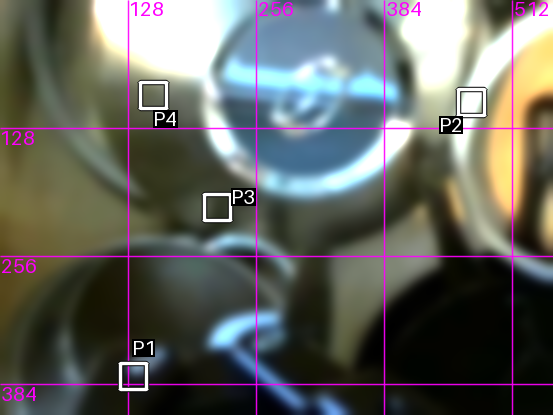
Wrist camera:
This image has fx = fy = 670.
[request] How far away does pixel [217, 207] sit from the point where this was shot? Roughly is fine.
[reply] 32cm
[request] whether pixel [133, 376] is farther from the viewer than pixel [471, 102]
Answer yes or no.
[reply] no
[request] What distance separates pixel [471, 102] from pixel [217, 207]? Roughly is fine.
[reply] 13cm
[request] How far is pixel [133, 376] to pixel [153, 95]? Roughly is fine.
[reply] 22cm
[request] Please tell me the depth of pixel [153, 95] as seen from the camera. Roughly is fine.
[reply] 31cm
